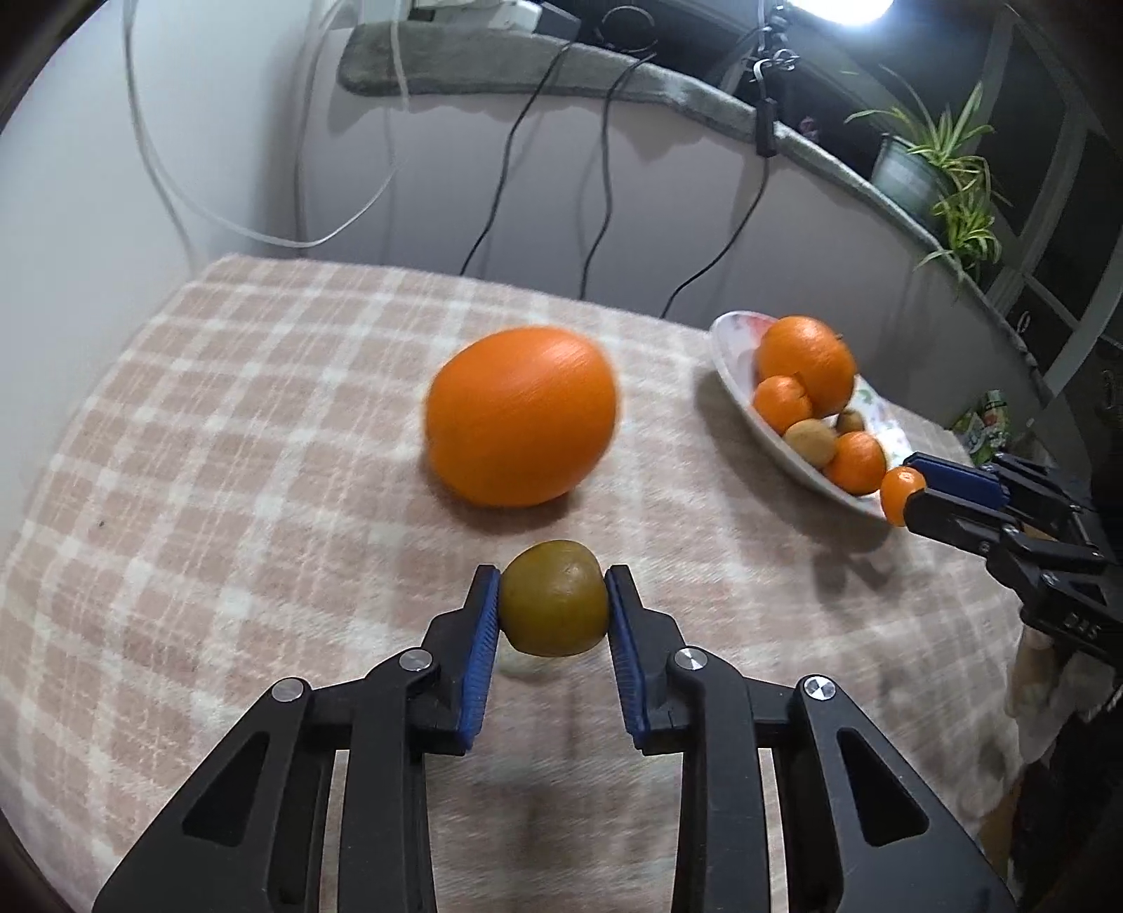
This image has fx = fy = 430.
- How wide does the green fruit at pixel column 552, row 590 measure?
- 0.028 m
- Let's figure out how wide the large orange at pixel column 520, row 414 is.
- 0.066 m
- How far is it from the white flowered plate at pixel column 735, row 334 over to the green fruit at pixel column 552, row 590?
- 0.230 m
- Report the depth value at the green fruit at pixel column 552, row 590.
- 0.103 m
